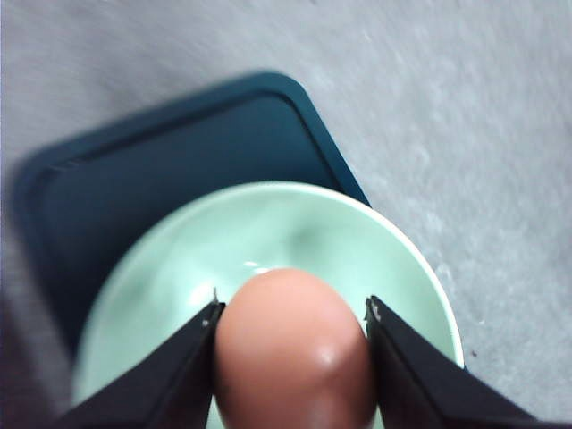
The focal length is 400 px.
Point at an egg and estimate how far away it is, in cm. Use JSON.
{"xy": [295, 368], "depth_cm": 9.7}
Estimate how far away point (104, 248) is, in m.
0.201
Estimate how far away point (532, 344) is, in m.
0.230
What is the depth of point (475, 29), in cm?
28.6
